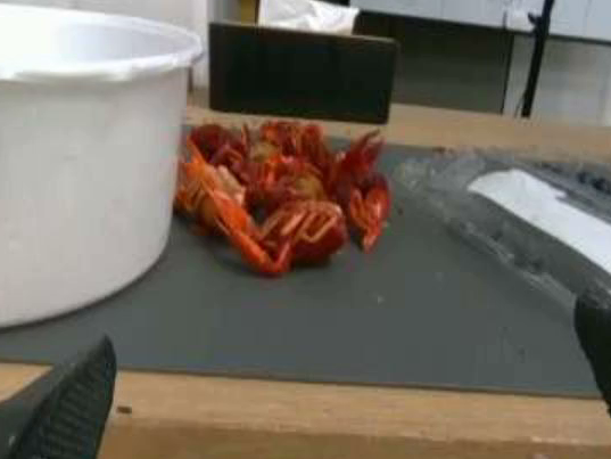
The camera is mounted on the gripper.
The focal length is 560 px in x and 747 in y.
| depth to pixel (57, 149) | 227 millimeters |
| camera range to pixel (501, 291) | 330 millimeters |
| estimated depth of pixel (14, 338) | 240 millimeters |
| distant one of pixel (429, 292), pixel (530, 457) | pixel (429, 292) |
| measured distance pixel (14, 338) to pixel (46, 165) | 62 millimeters |
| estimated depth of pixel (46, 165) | 227 millimeters |
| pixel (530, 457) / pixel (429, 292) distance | 110 millimeters |
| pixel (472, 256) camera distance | 369 millimeters |
